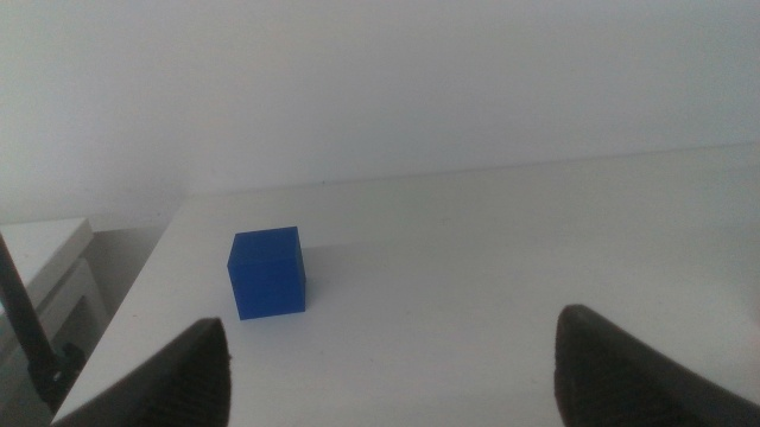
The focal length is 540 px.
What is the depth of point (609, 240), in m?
0.481
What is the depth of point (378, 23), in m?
0.563
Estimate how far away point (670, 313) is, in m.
0.383
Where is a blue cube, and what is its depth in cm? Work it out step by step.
Pixel: (267, 275)
Endpoints: (261, 231), (272, 315)
Size in the image = √((272 - 261)² + (315 - 231)²) = 85 px
Real size ≈ 6.8 cm
Distance = focal length · real size / size in the image = 540 · 6.8 / 85 = 43.2 cm
